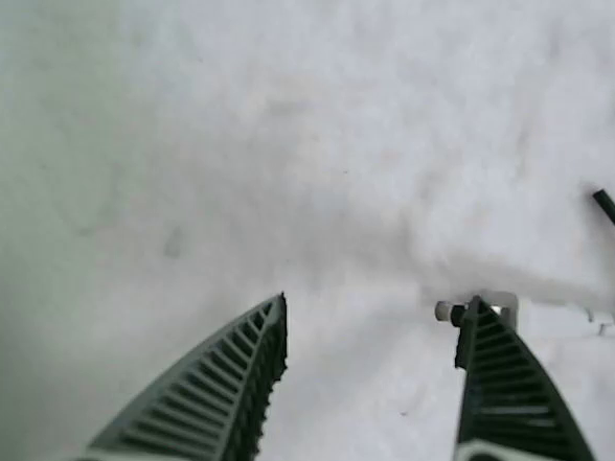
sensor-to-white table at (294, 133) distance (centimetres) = 13.5
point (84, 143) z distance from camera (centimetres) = 14.0
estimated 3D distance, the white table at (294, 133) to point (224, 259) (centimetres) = 4.3
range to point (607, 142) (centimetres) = 12.9
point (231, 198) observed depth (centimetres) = 13.9
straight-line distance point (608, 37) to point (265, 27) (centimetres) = 9.3
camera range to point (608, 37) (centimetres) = 12.5
